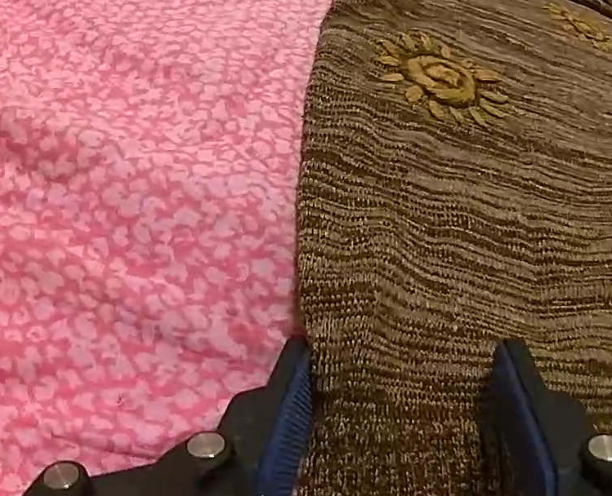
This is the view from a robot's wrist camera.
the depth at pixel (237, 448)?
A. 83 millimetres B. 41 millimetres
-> A. 83 millimetres
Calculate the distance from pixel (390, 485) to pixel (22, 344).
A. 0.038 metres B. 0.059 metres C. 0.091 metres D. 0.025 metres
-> C. 0.091 metres
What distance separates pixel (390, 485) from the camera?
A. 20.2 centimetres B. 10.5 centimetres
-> B. 10.5 centimetres
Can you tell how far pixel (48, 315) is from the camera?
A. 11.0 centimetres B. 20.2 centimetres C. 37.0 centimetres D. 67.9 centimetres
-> A. 11.0 centimetres
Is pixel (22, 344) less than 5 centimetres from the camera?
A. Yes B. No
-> B. No
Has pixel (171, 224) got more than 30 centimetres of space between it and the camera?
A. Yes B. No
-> B. No
